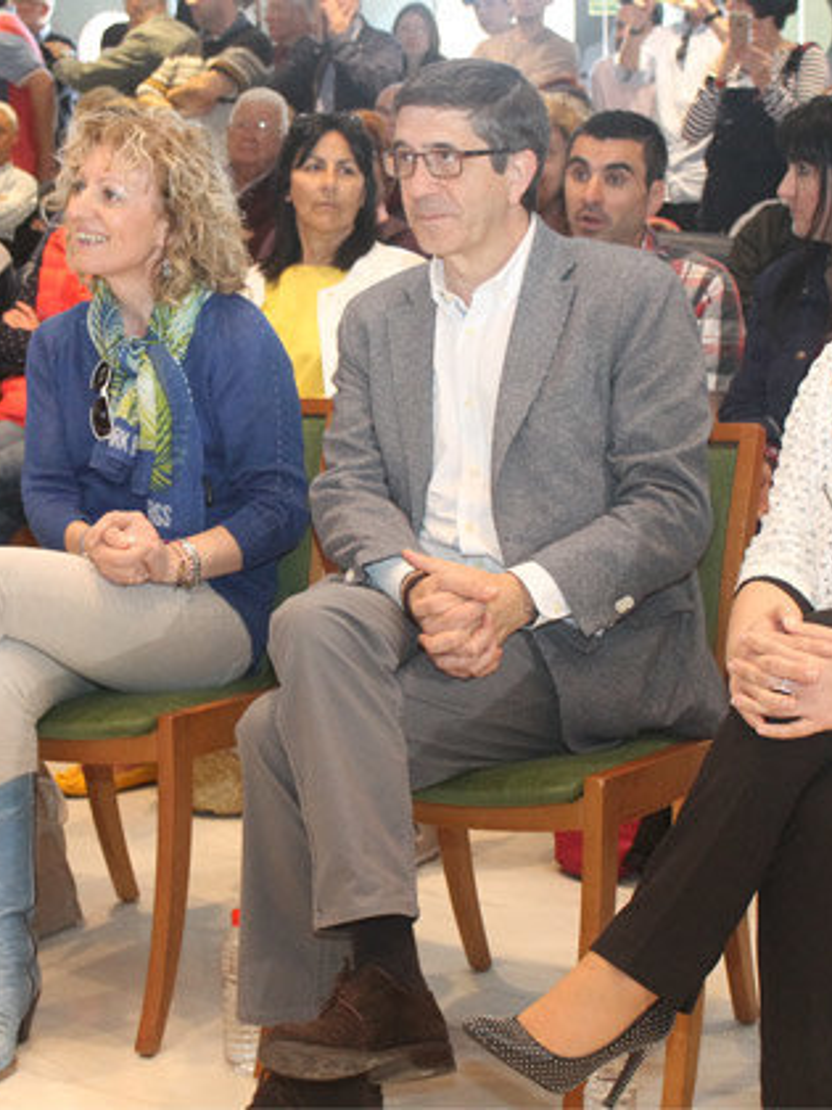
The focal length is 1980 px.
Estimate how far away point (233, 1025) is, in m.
2.727
